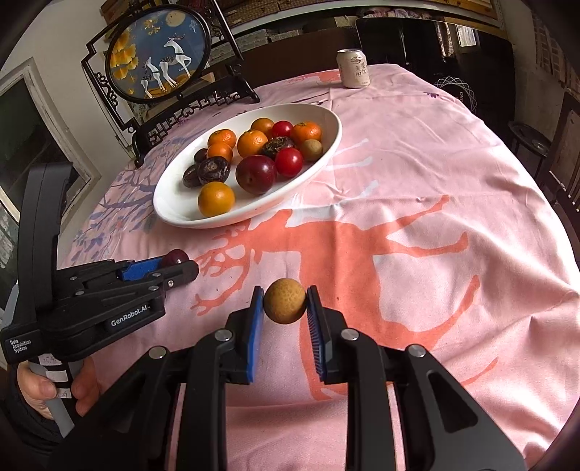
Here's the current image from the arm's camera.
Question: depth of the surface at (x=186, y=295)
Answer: About 0.182 metres.

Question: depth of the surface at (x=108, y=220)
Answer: About 0.363 metres.

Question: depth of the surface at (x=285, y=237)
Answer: About 0.189 metres.

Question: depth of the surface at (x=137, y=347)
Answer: About 0.158 metres.

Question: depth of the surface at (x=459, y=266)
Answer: About 0.120 metres.

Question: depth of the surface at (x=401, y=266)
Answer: About 0.139 metres.

